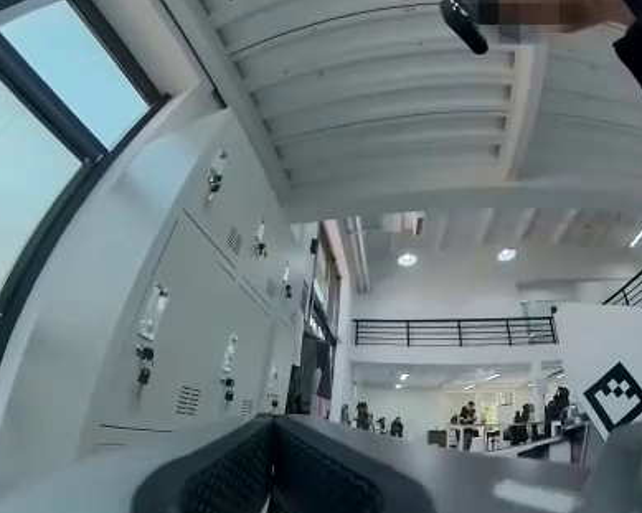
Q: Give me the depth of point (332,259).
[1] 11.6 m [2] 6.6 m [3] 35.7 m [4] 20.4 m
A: 2
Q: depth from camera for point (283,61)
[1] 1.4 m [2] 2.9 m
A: 1
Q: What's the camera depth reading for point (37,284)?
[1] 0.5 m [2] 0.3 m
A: 1
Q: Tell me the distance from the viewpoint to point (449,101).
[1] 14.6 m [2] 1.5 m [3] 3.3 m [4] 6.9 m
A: 2
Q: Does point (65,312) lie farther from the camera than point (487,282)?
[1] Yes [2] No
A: 2
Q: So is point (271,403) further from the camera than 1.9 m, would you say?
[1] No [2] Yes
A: 1
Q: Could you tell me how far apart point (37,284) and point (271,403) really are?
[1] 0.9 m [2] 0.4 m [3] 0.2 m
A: 1
